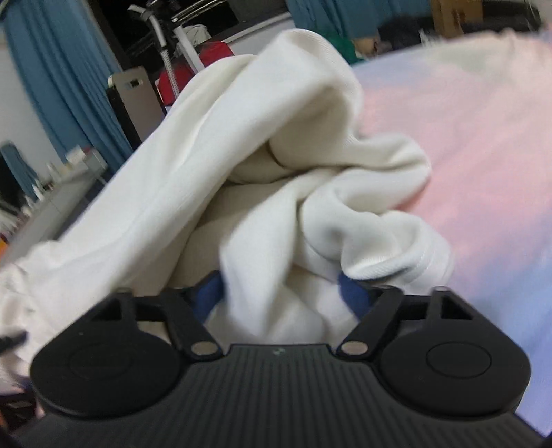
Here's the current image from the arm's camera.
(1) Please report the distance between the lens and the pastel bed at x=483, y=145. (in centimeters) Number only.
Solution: 17.6
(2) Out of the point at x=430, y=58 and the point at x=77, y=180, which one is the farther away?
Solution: point at x=77, y=180
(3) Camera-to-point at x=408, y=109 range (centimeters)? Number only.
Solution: 26.1
